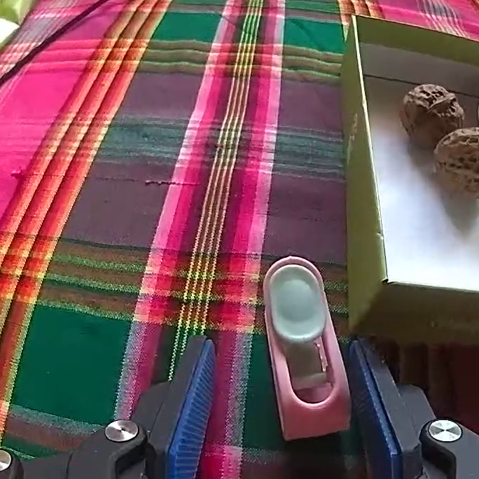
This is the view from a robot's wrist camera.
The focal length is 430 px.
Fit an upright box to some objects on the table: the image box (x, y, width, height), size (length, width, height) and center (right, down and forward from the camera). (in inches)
1. pink plastic peeler: [263, 256, 88, 184], [1.8, 0.7, 0.9], [0.7, 1.3, 4.6] in

